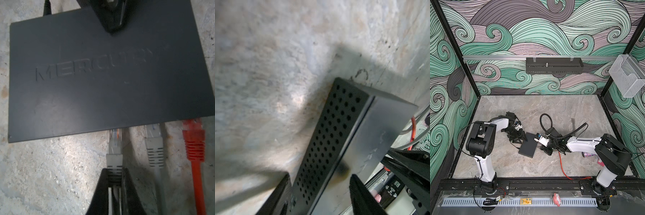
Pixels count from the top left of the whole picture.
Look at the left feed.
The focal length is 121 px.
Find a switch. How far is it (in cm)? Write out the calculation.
Pixel: (86, 83)
Endpoints: (9, 76), (202, 51)
Size in pixels = √((202 - 9)² + (76 - 51)²) = 195 px
Real size ≈ 16.2 cm
Depth = focal length · real size / size in pixels = 121 · 16.2 / 195 = 10.1 cm
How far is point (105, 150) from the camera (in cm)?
11.2
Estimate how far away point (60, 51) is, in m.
0.11
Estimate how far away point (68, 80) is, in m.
0.10
